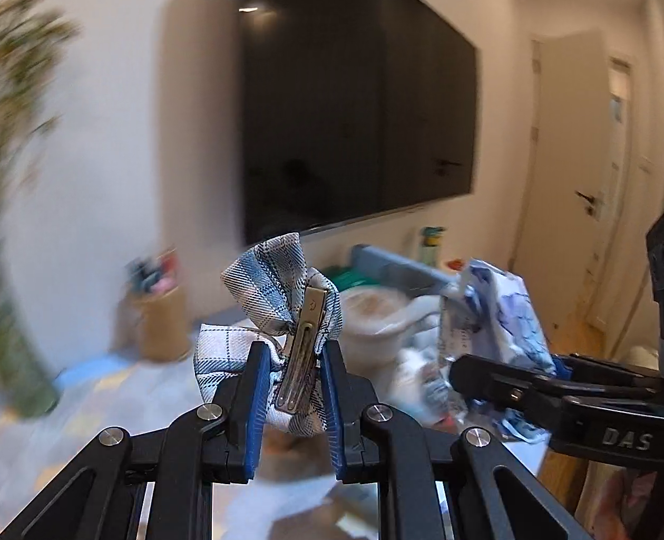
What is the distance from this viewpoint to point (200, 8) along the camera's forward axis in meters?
0.348

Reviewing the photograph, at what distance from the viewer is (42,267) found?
1.039ft

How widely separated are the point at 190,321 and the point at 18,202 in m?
0.366

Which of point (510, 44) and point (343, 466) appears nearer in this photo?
point (343, 466)

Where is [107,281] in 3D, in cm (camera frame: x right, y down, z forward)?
(-33.6, 1.9, 40.5)

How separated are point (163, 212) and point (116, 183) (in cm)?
9.1

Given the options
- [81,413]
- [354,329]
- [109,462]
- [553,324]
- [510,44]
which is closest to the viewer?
[109,462]

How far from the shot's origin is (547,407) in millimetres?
97

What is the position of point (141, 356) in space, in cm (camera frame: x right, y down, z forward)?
(-30.0, 14.0, 43.9)

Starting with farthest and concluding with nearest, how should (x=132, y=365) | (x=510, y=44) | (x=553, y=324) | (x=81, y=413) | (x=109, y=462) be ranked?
(x=553, y=324) > (x=510, y=44) > (x=132, y=365) > (x=81, y=413) > (x=109, y=462)

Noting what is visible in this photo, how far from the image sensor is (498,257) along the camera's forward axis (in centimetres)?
227.6

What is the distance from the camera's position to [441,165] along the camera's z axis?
861mm

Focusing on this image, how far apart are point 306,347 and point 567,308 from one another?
96.03 inches

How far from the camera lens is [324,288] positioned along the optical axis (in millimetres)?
115

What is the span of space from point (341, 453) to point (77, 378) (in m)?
0.508

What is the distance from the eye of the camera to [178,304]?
0.423 metres

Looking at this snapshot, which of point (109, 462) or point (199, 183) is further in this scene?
point (199, 183)

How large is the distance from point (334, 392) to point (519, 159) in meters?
2.421

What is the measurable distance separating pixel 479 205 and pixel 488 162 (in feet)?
0.748

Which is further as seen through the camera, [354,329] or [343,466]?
[354,329]

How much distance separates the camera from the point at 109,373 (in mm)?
393

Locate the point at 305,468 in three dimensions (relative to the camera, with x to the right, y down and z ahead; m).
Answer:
(-0.023, 0.219, 0.310)

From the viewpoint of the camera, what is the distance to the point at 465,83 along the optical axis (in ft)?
2.819
